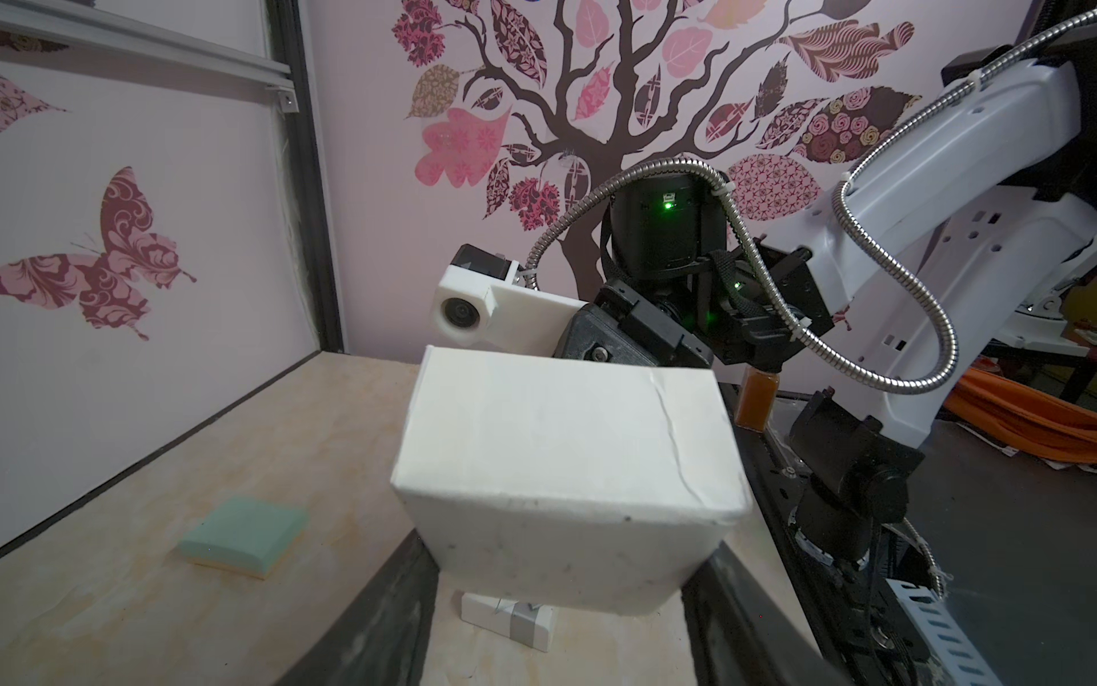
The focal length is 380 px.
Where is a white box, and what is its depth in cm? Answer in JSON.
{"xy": [569, 479], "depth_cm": 6.9}
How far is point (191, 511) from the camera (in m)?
0.39
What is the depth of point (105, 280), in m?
0.43
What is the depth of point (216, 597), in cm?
32.2
